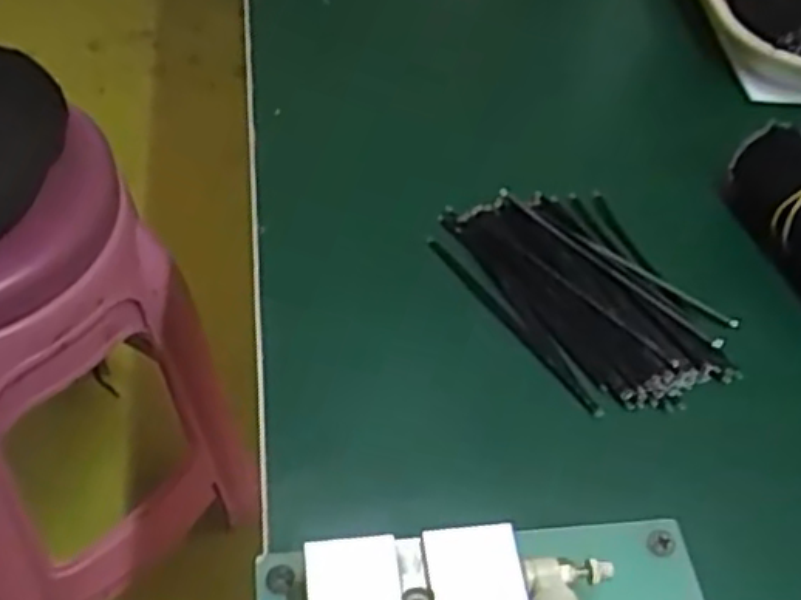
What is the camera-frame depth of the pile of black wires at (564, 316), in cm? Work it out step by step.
Opposite edges: (442, 212), (684, 395)
Actual span parallel to the image plane ~ 11.0 cm
Span in pixels = sqrt((684 - 442)**2 + (395 - 212)**2) = 303 px
Focal length ~ 960 px
Depth = focal length * actual span / span in pixels = 960 * 11.0 / 303 = 34.9 cm
